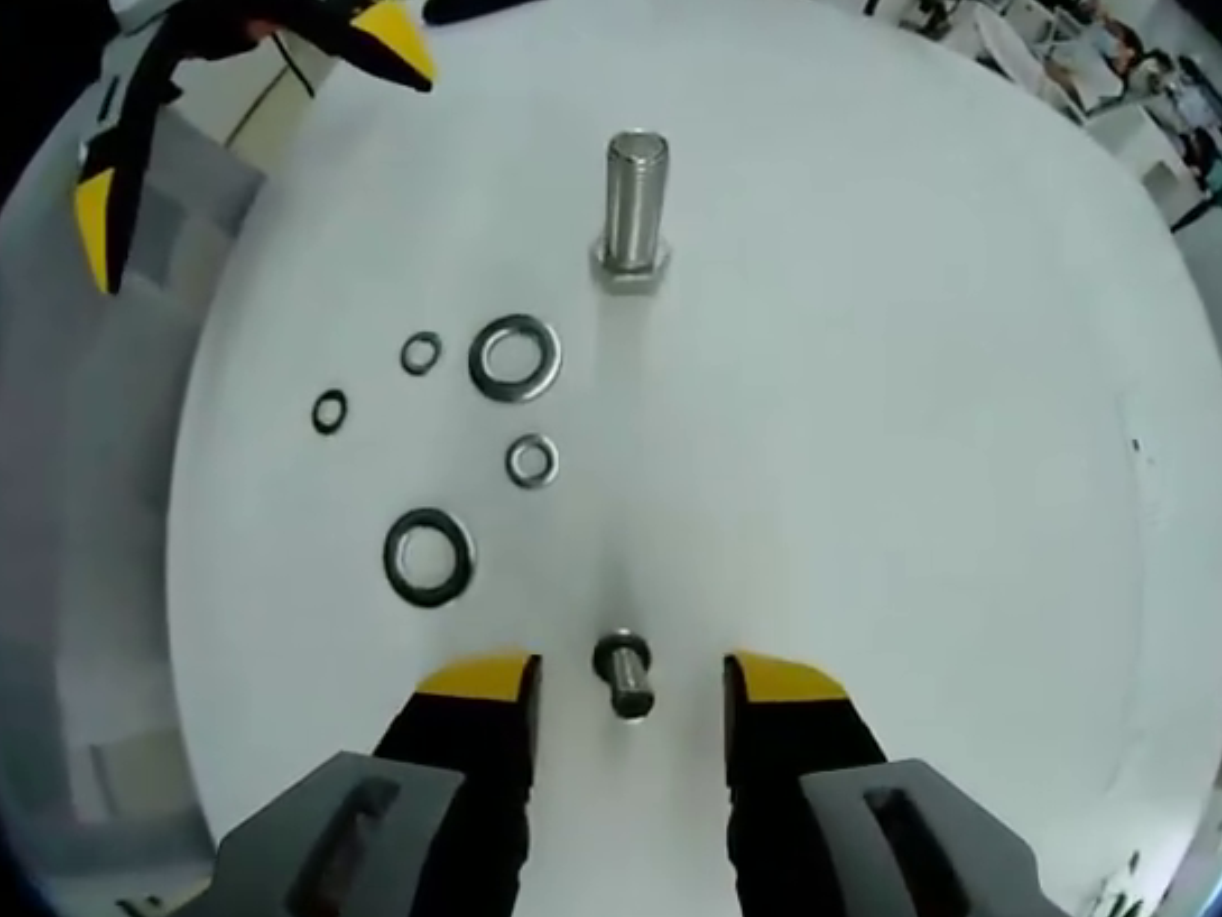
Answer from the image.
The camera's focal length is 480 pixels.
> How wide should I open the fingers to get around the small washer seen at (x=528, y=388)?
About 4 cm, judging by the image.
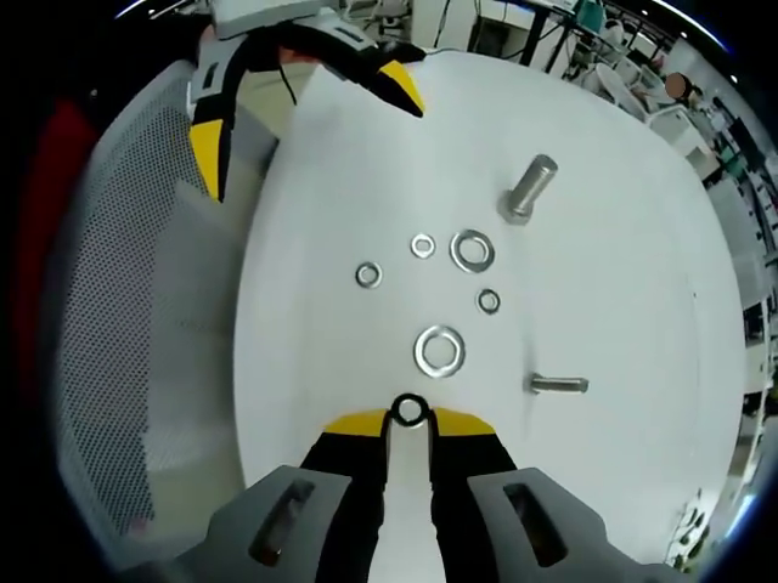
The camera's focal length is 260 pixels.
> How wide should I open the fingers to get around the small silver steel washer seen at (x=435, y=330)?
About 3 cm, judging by the image.
